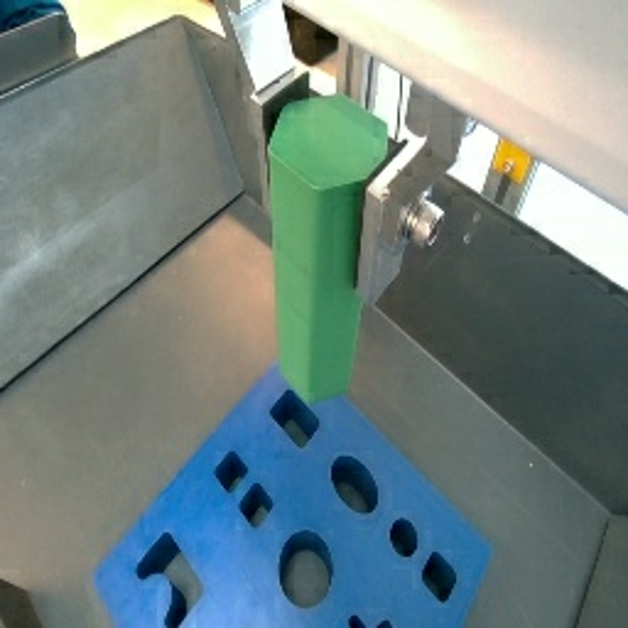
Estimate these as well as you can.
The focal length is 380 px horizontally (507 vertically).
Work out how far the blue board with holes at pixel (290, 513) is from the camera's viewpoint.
Roughly 31.8 cm.
